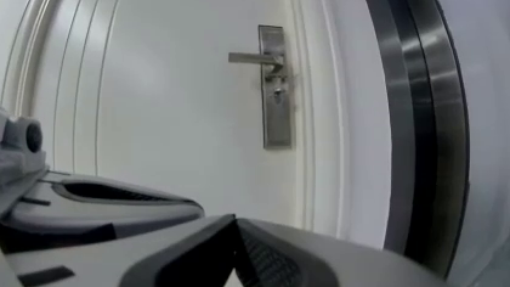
camera range to the lock plate seen at column 272, row 101: 439 mm
the lock plate seen at column 272, row 101 est. width: 77 mm
